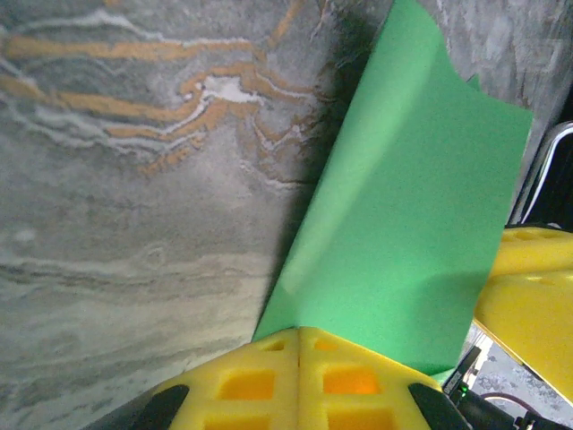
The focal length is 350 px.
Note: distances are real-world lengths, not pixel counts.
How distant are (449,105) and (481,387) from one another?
0.753 metres

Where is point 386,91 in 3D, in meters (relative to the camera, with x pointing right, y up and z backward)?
(0.019, 0.025, -0.071)

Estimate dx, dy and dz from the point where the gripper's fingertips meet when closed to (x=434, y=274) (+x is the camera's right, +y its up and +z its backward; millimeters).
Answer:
(47, 15, -25)

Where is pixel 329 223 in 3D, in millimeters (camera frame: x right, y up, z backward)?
(9, -2, -81)

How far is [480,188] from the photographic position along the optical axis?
11.4 cm

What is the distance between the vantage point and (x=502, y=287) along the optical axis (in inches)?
4.26

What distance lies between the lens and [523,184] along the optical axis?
276 mm

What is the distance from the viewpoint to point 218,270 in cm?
6.4

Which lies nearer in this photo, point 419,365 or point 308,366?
point 308,366

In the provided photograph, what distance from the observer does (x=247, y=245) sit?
68mm

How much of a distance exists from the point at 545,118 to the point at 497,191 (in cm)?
18.1

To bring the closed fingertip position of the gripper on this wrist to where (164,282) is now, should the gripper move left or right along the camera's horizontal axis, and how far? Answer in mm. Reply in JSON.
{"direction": "left", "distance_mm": 22}

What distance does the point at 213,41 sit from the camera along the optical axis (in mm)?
48

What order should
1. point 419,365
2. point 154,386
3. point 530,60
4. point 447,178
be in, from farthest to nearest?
point 530,60, point 419,365, point 447,178, point 154,386

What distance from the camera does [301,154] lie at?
70mm

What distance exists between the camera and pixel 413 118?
8.5 centimetres

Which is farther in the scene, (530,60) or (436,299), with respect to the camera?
(530,60)

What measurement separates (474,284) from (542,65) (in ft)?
0.458

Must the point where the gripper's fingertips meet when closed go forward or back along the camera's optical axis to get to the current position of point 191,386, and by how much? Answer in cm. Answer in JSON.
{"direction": "back", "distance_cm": 3.0}

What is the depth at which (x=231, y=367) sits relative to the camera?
70mm

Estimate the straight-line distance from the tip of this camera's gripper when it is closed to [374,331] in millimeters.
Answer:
30

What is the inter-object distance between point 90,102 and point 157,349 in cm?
4.2

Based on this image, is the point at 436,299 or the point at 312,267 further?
the point at 436,299

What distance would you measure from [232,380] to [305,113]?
5.5 centimetres

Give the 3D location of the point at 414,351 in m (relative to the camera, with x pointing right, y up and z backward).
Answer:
(0.044, -0.049, -0.125)

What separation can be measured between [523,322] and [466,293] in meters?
0.023

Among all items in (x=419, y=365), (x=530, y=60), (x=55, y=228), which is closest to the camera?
(x=55, y=228)
